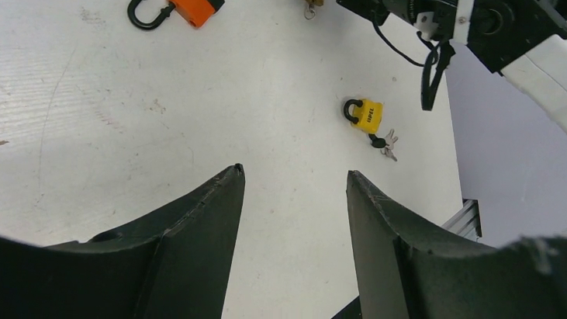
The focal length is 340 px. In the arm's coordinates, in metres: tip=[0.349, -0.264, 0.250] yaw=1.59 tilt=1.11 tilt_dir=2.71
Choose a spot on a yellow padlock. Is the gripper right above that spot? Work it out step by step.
Yellow padlock: at (365, 119)
Spot straight below the gripper: (144, 162)
Error right in the picture ≈ 0.299 m
Error up in the picture ≈ 0.061 m
Picture right, in the arm's axes = (cos(yaw), sin(yaw)) = (cos(1.59), sin(1.59)) = (-0.019, 1.000)
Picture up, in the arm's axes = (-sin(yaw), cos(yaw)) = (-1.000, -0.019)
Move = error right × picture right + error up × picture up = 0.299 × (-0.019, 1.000) + 0.061 × (-1.000, -0.019) = (-0.067, 0.298) m
Target = tip + move = (0.349, -0.264) + (-0.067, 0.298) = (0.282, 0.034) m
Distance to move = √((-0.067)² + 0.298²) = 0.305 m
Lined up (within 0.02 m)? 0.305 ≥ 0.02, so no
